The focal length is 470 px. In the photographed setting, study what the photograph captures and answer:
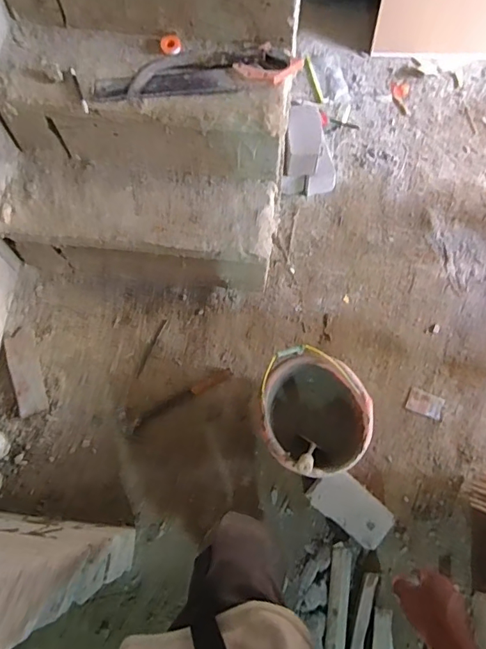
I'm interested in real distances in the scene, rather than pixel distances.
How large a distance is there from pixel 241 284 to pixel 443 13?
4.594 feet

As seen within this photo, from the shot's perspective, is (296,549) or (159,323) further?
(159,323)

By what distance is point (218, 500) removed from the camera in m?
1.28

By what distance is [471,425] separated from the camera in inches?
53.16

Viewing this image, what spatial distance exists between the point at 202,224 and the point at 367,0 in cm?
153.0

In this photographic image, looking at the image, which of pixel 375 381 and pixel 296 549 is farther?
pixel 375 381

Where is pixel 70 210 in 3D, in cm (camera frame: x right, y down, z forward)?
(-49.2, -32.4, 132.7)

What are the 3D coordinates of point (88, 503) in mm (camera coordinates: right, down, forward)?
(-421, 487, 1271)

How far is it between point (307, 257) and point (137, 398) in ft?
2.29

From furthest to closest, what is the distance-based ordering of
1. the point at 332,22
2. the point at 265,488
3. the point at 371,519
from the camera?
1. the point at 332,22
2. the point at 265,488
3. the point at 371,519

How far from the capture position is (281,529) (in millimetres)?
1244

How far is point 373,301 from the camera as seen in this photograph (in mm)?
1484

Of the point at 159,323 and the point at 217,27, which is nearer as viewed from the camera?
the point at 217,27

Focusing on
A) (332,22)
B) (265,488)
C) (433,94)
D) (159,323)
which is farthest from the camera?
(332,22)

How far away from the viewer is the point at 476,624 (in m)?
1.11

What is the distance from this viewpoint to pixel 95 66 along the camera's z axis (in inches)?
48.00

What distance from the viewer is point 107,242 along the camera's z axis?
4.289 feet

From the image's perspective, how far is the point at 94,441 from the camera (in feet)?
4.35

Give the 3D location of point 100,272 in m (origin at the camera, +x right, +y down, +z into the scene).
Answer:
(-0.448, -0.163, 1.462)

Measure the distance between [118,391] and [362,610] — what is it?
2.800 feet

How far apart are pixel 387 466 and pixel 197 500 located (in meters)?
0.54

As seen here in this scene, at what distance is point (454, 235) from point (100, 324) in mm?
1211

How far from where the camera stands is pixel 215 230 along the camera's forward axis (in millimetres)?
1300
